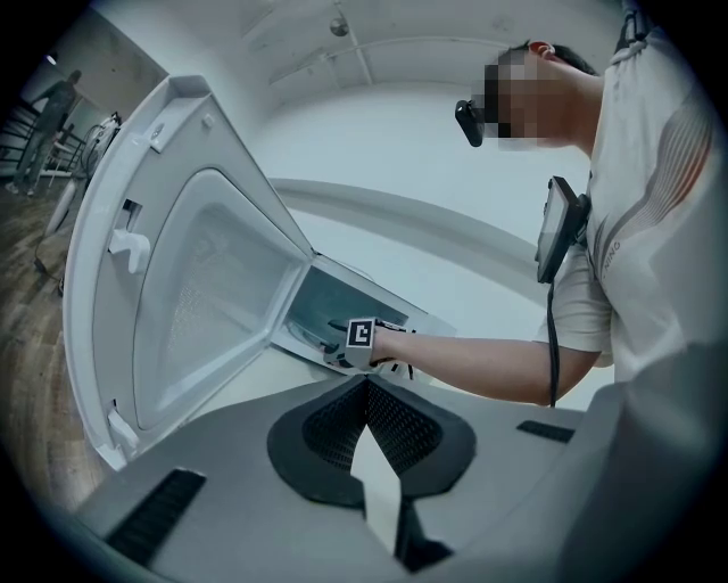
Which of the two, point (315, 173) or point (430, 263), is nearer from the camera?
point (430, 263)

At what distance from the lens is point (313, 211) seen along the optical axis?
1126 millimetres

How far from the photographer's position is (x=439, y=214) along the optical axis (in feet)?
2.384

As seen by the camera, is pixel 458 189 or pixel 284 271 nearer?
pixel 284 271

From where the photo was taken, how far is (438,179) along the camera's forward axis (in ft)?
2.308

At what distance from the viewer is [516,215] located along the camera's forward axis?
22.05 inches

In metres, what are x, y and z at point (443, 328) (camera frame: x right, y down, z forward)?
(0.208, 0.099, 0.428)

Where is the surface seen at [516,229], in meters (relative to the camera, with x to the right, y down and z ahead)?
(0.631, -0.258, 0.551)

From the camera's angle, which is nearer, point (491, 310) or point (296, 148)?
point (491, 310)

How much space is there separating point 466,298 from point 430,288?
0.572 feet

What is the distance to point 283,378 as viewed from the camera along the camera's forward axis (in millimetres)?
298

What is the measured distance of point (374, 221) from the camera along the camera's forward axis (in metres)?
0.949

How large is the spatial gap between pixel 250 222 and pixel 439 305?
2.536 ft

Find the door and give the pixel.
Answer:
[193, 285]

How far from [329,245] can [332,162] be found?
56.7cm

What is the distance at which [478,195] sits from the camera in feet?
2.064

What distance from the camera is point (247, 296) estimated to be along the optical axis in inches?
7.84

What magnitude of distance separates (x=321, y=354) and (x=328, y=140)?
4.866 feet
